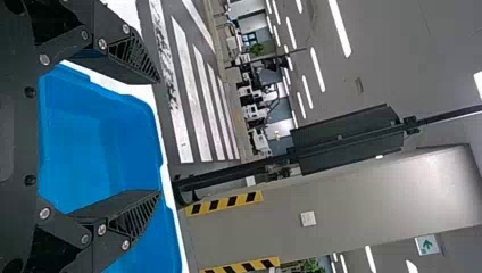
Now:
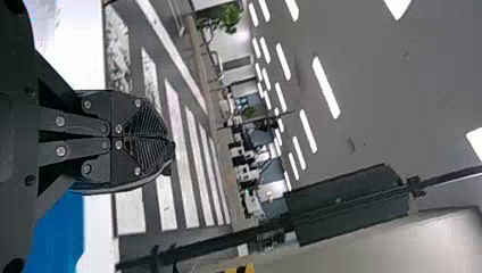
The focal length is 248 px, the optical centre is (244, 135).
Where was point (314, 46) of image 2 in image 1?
out of view
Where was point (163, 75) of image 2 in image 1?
[169, 12]
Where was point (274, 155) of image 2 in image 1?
[282, 94]
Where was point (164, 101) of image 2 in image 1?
[173, 42]
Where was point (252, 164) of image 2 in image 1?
[260, 103]
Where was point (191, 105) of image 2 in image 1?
[199, 43]
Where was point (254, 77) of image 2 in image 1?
[262, 10]
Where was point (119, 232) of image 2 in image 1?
hidden
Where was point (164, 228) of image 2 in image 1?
[182, 161]
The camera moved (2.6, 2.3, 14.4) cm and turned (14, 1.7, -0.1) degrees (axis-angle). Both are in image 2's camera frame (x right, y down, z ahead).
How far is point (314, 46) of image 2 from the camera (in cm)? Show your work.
Same point in image 1: out of view, so can't triangulate
Depth ≈ 469.1 cm
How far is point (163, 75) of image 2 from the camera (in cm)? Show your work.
Same point in image 1: (169, 12)
Lens distortion: small
With the camera's turn undone = (169, 12) rotated by (-14, -1.7, 0.1) degrees = (168, 80)
Shift in x = 168 − 163 = 5 px, too small to triangulate
Depth ≈ 379.0 cm
